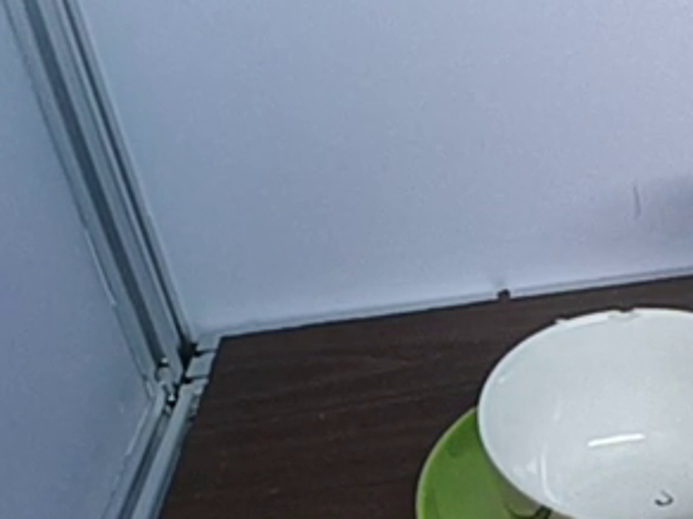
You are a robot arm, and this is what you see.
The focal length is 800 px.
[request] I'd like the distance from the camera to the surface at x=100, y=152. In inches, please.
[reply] The distance between the lens and the surface at x=100, y=152 is 18.0 inches.
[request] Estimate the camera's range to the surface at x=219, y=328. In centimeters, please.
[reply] The surface at x=219, y=328 sits 52.5 centimeters from the camera.
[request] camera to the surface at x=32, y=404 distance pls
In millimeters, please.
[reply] The estimated depth of the surface at x=32, y=404 from the camera is 369 millimeters.
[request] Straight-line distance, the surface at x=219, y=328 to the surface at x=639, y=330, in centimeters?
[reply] The Euclidean distance from the surface at x=219, y=328 to the surface at x=639, y=330 measures 30.4 centimeters.
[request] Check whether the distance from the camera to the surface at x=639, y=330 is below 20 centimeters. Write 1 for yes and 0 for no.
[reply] 0
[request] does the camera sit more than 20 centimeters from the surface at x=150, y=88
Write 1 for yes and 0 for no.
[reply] 1
